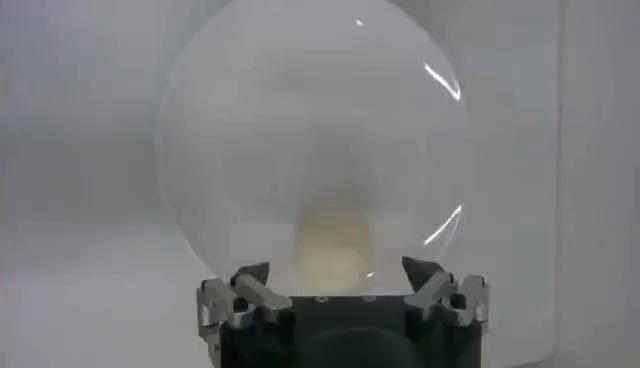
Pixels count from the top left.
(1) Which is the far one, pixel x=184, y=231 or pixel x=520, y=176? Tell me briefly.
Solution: Farther: pixel x=520, y=176
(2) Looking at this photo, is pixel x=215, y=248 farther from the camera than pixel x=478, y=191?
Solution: nope
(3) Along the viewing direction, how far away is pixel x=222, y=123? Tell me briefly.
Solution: 297 mm from the camera.
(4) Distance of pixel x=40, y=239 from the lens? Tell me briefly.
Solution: I'd say 264 mm.
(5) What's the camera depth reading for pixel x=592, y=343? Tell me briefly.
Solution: I'd estimate 377 mm.
